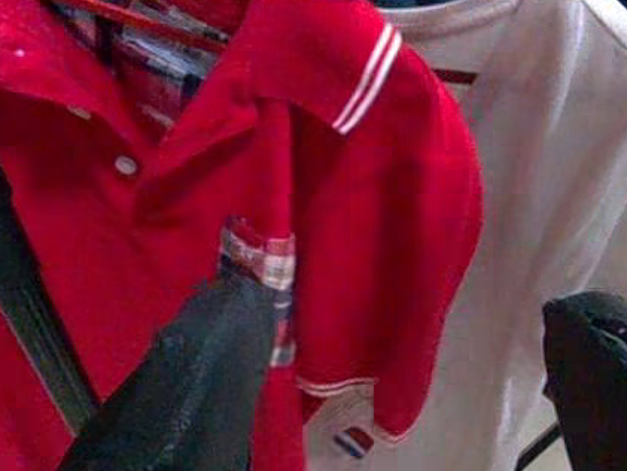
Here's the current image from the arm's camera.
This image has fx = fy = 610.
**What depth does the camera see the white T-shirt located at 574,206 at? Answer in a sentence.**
The white T-shirt located at 574,206 is at a depth of 34.5 centimeters.

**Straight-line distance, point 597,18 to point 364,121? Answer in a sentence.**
As the crow flies, point 597,18 to point 364,121 is 13.2 centimeters.

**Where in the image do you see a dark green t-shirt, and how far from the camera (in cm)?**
I don't see a dark green t-shirt.

